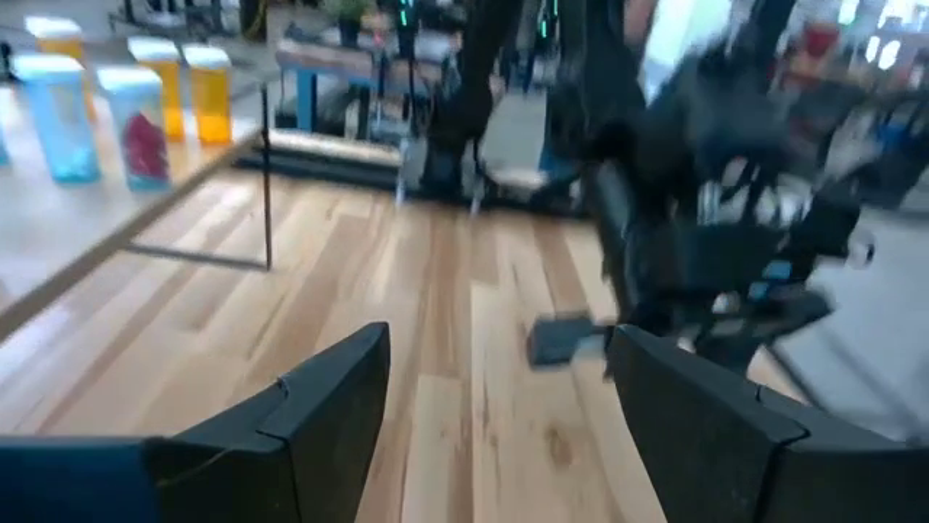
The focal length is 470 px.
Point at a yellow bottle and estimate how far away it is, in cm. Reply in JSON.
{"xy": [208, 58], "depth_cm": 31.7}
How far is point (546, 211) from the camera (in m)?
0.70
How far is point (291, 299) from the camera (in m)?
0.44
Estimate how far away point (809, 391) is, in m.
0.45
